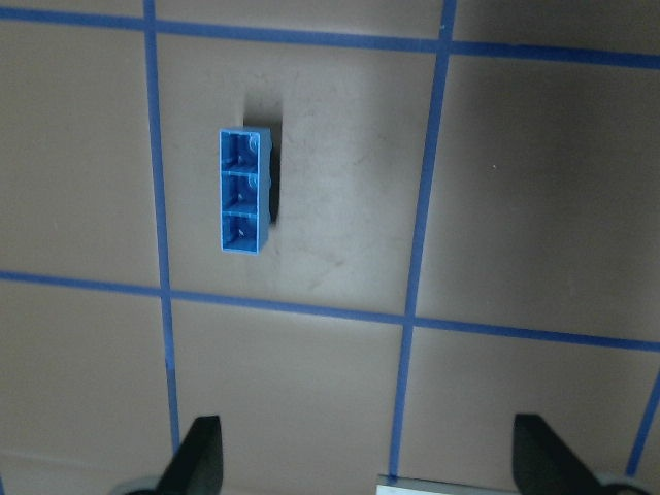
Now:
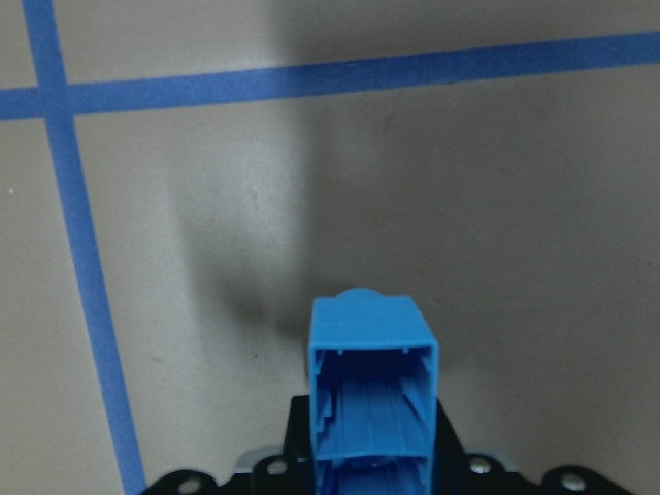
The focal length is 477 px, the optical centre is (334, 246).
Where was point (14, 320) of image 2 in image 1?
[139, 178]
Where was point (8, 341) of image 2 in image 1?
[135, 188]
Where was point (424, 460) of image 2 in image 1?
on the gripper
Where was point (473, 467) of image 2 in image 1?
on the gripper
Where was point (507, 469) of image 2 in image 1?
on the gripper
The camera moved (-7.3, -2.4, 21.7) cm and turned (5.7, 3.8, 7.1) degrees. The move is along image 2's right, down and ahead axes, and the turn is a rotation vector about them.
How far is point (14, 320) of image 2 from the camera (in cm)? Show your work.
Match in image 1: (139, 178)
Lens distortion: small
With the camera's turn undone = (139, 178) rotated by (-5.7, -3.8, -7.1) degrees = (98, 252)
Disparity in x = 98 − 14 = 84 px
Pixels from centre = 98 − 334 = -236 px
Depth = (focal length × move right − pixels from centre × move ahead) / disparity = (477 × (-7.3) − (-236) × 21.7) / 84 = (-3482.1 − (-5121.2)) / 84 = 1639.1 / 84 = 19.5 cm
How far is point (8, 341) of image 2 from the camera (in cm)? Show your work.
Match in image 1: (135, 188)
Lens distortion: small
With the camera's turn undone = (135, 188) rotated by (-5.7, -3.8, -7.1) degrees = (95, 262)
Disparity in x = 95 − 8 = 87 px
Pixels from centre = 95 − 334 = -239 px
Depth = (focal length × move right − pixels from centre × move ahead) / disparity = (477 × (-7.3) − (-239) × 21.7) / 87 = (-3482.1 − (-5186.3)) / 87 = 1704.2 / 87 = 19.6 cm
